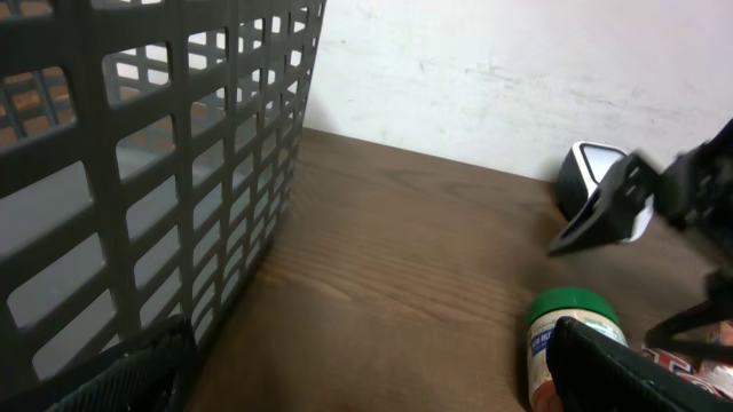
[request] Along the tool's pointing axis, how far past the tip is the green round lid at pixel [564, 298]?
[reply] 5.9 inches.
[request] Does the green round lid at pixel [564, 298] appear on the left or right relative to the tool tip?
[reply] Right.
